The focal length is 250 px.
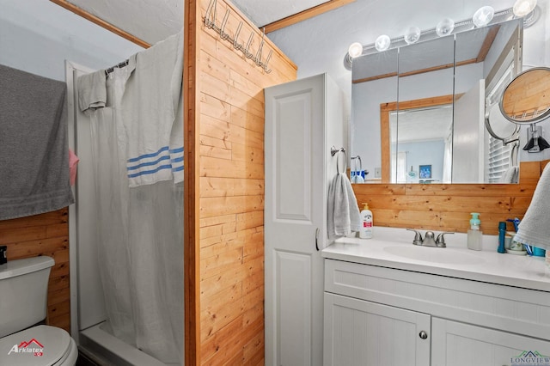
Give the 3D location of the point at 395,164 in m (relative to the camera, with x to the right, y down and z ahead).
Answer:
(0.77, -0.12, 1.60)

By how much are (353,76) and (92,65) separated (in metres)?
1.91

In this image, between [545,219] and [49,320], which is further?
[49,320]

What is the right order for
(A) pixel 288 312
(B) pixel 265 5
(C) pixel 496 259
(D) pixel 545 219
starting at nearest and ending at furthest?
(D) pixel 545 219, (C) pixel 496 259, (A) pixel 288 312, (B) pixel 265 5

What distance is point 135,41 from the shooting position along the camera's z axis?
2.02 meters

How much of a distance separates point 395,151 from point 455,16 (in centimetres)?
84

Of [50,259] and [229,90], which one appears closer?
[229,90]

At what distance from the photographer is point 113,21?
1863 millimetres

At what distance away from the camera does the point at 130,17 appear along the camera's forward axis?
1.80 m

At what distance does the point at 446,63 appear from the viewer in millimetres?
1476

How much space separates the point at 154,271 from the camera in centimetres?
145

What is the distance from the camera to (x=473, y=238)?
4.52 feet

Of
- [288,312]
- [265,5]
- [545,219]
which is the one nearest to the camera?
[545,219]

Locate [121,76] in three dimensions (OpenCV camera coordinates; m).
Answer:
(-0.93, -0.65, 1.53)

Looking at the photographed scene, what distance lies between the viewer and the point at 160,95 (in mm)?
1298

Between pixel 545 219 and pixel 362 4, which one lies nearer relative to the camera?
pixel 545 219

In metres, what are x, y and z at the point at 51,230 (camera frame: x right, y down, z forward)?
(-1.50, 0.32, 1.68)

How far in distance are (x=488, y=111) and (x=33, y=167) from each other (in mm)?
2661

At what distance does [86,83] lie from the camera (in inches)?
67.7

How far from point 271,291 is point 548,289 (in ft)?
4.01

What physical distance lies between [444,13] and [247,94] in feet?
4.21

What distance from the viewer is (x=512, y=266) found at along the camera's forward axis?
109 cm

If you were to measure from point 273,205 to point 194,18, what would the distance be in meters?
1.02
